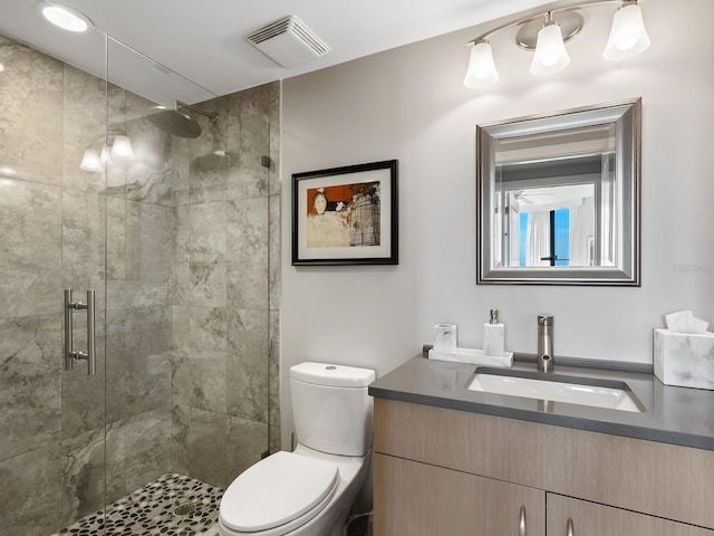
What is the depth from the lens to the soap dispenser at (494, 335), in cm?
150.2
